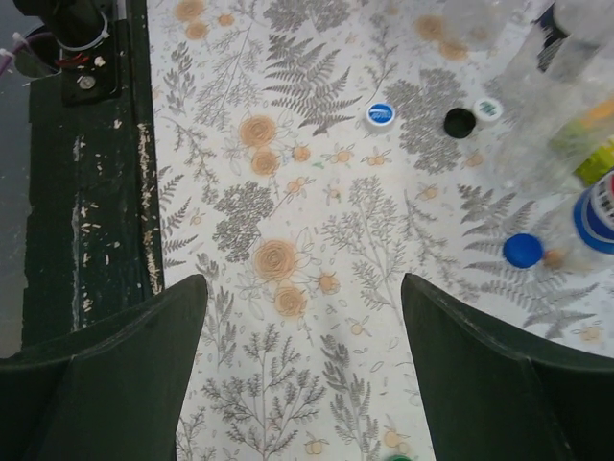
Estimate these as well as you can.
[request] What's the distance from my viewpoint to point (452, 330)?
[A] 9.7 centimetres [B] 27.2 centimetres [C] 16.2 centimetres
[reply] [A] 9.7 centimetres
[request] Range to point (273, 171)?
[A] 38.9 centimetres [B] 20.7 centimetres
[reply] [A] 38.9 centimetres
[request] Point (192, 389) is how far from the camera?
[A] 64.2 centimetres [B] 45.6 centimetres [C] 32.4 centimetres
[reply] [C] 32.4 centimetres
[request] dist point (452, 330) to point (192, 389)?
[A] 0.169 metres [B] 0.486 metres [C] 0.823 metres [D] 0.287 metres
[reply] [D] 0.287 metres
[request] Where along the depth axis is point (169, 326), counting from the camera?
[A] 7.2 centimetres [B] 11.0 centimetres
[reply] [B] 11.0 centimetres
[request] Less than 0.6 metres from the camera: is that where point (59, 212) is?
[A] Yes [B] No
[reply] [A] Yes
